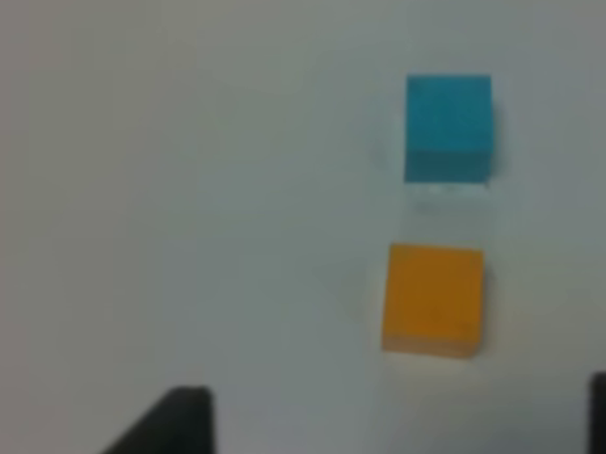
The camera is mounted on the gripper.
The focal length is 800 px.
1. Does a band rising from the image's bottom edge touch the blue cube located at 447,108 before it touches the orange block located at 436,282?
no
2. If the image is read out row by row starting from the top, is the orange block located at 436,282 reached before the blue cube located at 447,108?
no
